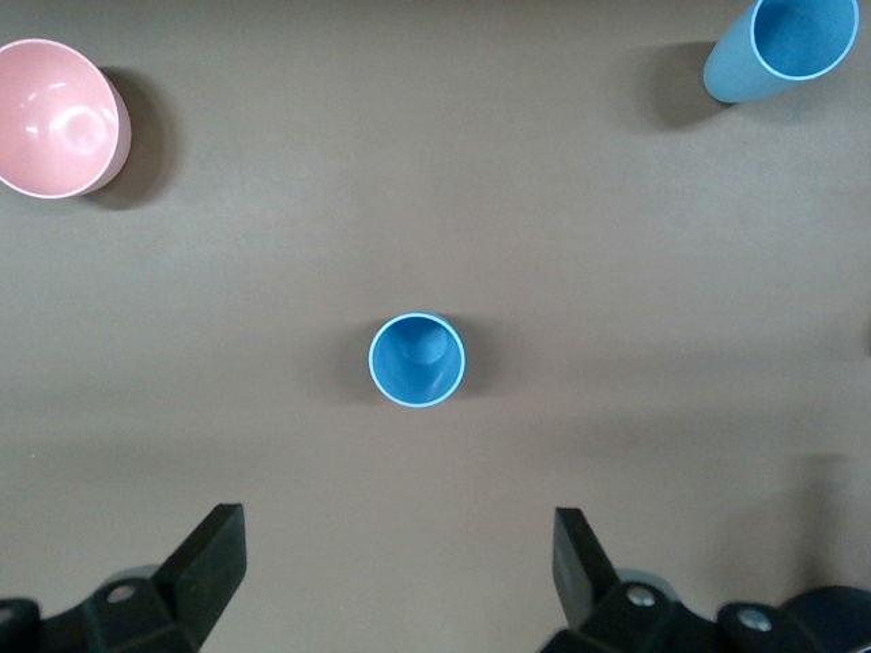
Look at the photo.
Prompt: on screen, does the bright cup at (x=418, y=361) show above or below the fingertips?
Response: In the shot, the bright cup at (x=418, y=361) is above the fingertips.

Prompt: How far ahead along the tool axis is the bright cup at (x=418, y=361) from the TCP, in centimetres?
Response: Estimated 37.5 cm.

